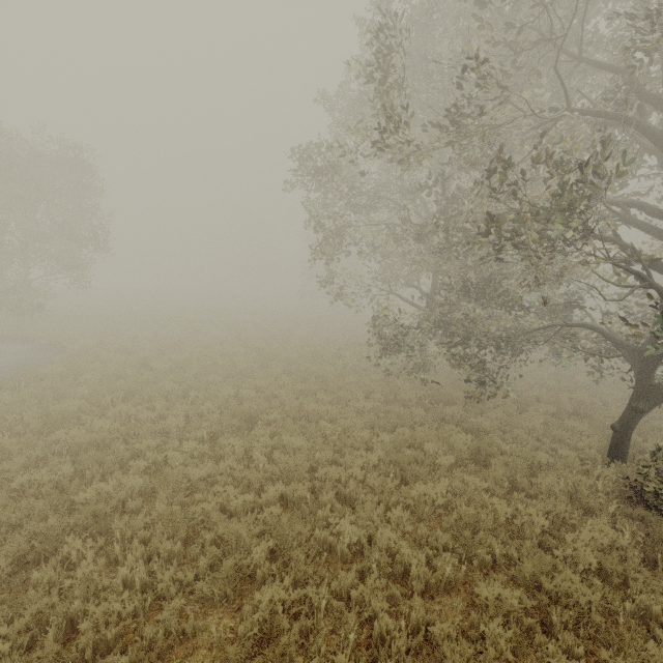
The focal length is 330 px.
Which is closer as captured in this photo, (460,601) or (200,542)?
(460,601)

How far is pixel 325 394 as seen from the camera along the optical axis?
489 inches

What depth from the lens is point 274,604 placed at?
454 cm

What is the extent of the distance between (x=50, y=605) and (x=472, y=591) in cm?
591

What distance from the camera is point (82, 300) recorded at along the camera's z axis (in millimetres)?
33094

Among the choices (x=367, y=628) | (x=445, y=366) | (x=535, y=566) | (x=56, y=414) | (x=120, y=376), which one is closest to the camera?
(x=367, y=628)

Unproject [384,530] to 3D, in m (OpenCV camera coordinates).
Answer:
(0.92, 3.44, 5.71)

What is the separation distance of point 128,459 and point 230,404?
3222 millimetres

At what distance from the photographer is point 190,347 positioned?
17.2m

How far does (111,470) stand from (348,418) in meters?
6.48

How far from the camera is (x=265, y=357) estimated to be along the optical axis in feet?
57.7

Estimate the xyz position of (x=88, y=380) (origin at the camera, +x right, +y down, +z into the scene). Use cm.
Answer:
(-862, 175, 1176)

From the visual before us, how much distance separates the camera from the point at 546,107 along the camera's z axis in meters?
7.45

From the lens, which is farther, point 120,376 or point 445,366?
point 445,366

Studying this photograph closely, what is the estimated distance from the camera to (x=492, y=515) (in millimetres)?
6059

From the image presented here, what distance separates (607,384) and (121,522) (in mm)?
21414

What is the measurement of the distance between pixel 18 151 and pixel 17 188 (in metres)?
3.74

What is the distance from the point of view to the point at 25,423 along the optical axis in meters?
8.90

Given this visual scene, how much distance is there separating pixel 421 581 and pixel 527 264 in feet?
22.6

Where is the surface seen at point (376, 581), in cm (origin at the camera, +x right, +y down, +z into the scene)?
(64, 357, 473)

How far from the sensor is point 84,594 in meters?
4.53

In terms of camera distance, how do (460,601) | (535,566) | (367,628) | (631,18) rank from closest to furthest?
(367,628) → (460,601) → (535,566) → (631,18)
